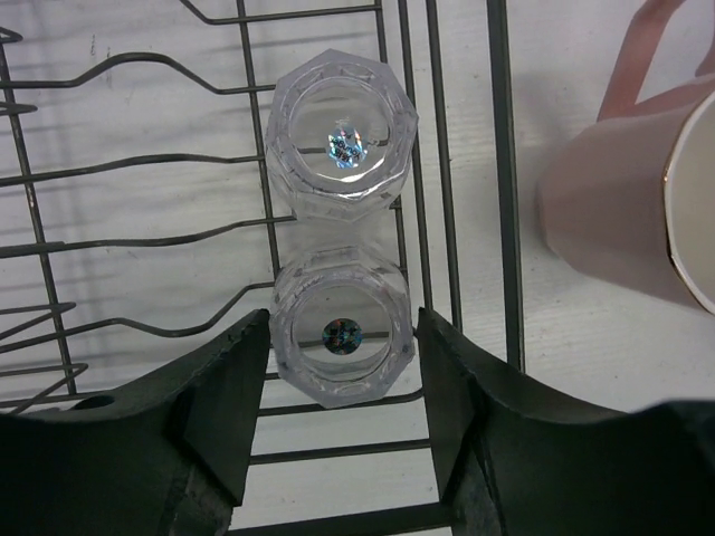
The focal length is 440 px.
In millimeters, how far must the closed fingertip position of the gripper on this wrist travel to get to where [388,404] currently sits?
107

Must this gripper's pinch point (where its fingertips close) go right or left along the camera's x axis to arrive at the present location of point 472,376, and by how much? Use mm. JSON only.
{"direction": "right", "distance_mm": 30}

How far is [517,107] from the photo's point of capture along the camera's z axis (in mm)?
226

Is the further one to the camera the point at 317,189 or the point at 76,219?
the point at 76,219

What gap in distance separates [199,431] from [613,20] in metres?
0.265

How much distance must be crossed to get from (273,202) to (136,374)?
0.120 m

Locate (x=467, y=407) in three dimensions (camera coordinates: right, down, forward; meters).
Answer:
(0.019, 0.024, 0.078)

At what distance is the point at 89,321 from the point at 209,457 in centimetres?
17.9

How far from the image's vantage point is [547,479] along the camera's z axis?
5.2cm

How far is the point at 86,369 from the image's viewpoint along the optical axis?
0.233 m

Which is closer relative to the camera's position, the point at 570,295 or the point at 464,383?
the point at 464,383

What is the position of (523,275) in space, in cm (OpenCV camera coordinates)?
(8.6, 0.2, 23.6)

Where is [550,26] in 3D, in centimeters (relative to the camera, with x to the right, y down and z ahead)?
(9.5, -12.6, 22.1)

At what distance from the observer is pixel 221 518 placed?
0.332 feet

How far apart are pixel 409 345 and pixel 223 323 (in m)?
0.129

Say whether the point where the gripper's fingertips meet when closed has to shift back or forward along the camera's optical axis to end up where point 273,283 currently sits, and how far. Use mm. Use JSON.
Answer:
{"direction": "forward", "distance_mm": 83}

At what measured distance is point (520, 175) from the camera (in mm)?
229

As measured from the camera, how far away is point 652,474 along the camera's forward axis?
0.034 m

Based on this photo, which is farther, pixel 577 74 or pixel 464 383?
pixel 577 74

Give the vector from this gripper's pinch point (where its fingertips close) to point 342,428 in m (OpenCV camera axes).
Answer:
(-0.004, 0.063, 0.093)

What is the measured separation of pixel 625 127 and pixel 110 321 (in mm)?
254

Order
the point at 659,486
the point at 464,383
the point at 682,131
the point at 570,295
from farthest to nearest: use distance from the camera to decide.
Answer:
1. the point at 570,295
2. the point at 682,131
3. the point at 464,383
4. the point at 659,486

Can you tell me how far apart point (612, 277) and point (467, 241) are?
0.250 feet

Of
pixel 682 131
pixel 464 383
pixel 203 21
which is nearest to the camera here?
pixel 464 383

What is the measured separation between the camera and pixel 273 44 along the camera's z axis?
218mm

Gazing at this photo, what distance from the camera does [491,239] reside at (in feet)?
0.762

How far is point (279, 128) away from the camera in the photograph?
0.438ft
